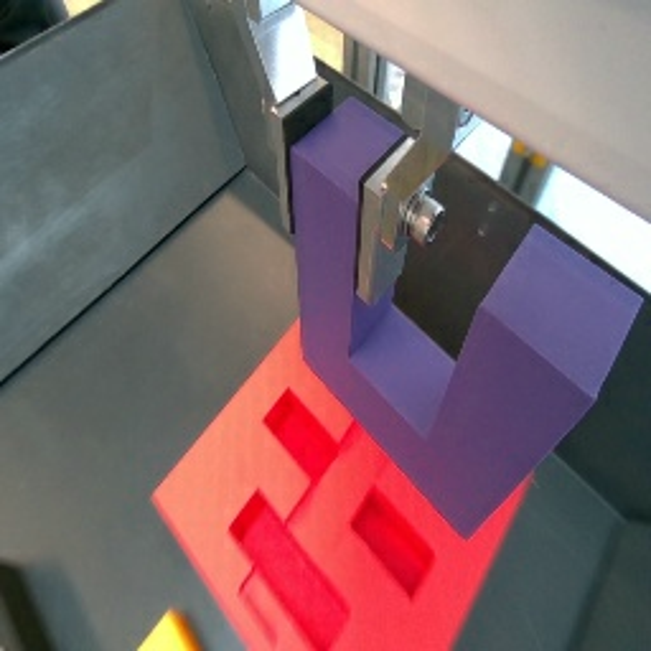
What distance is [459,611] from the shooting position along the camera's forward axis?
29.4cm

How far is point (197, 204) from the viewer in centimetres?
53.2

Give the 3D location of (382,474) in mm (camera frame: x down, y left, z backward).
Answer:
(95, -55, -337)

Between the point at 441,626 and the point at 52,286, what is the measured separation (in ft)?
1.54

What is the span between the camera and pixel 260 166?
21.31 inches

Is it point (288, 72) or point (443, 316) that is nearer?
point (288, 72)

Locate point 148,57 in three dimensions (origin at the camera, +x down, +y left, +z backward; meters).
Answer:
(-0.255, 0.215, -0.499)

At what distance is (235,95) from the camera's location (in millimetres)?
524

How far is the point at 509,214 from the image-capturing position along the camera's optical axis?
0.34 metres

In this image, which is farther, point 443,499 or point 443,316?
point 443,316

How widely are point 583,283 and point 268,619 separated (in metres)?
0.28

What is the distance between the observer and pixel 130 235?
491 millimetres

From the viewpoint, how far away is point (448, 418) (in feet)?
0.44

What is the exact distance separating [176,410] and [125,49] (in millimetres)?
342

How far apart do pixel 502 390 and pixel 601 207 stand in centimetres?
36.3

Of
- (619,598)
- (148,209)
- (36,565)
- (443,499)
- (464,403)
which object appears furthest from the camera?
(148,209)

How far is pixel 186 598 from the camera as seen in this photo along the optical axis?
34.7cm

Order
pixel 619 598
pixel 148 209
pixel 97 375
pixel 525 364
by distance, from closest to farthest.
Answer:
1. pixel 525 364
2. pixel 619 598
3. pixel 97 375
4. pixel 148 209

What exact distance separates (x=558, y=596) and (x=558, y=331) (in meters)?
0.34

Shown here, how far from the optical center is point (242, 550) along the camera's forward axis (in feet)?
1.04

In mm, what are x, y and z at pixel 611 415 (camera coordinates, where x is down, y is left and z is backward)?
(60, -257, -344)

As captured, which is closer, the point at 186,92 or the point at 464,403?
the point at 464,403

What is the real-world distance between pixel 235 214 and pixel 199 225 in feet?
0.16
